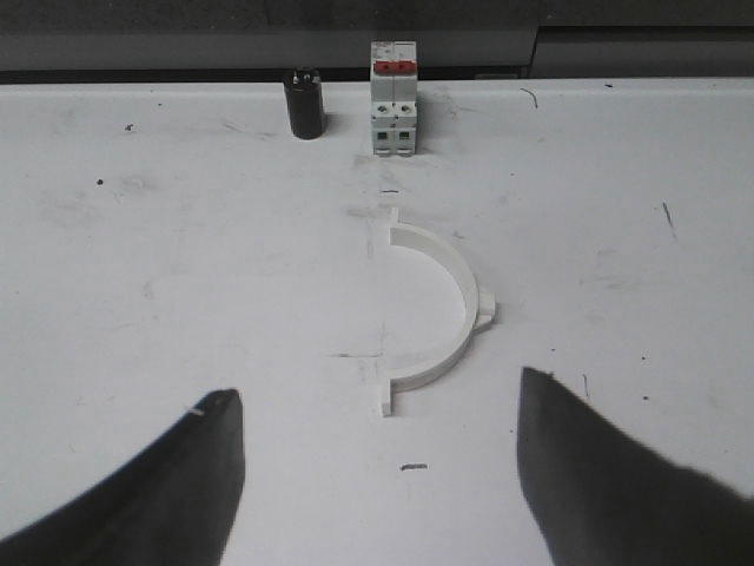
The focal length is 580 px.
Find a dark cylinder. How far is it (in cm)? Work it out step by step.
Location: (302, 83)
Opposite edges: (300, 69), (308, 138)
Size in pixels = √((308 − 300)² + (138 − 69)²) = 69 px
True size ≈ 5.6 cm
Depth = focal length × true size ÷ size in pixels = 580 × 5.6 ÷ 69 = 47.1 cm
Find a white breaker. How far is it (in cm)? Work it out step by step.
Location: (394, 58)
Opposite edges: (393, 41), (393, 153)
Size in pixels = 153 − 41 = 112 px
True size ≈ 8.5 cm
Depth = focal length × true size ÷ size in pixels = 580 × 8.5 ÷ 112 = 44.0 cm
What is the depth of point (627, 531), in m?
0.073
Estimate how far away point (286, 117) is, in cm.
51.1
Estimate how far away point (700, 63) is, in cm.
52.0
